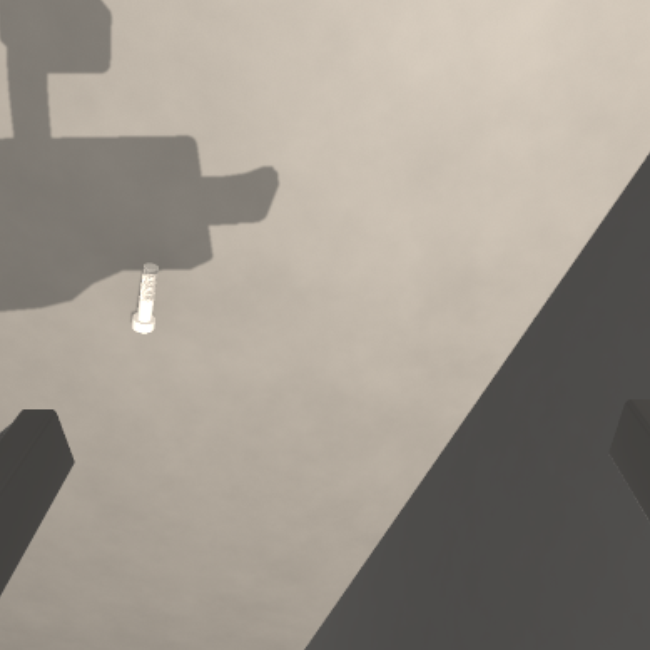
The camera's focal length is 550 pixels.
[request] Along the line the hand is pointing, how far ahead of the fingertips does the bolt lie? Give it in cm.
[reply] Still 27.0 cm.
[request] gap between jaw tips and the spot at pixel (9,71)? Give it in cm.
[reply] About 33.2 cm.
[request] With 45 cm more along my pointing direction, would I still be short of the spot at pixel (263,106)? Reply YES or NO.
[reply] NO
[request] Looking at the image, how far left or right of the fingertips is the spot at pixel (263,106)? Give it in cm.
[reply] It comes to 4.3 cm left.
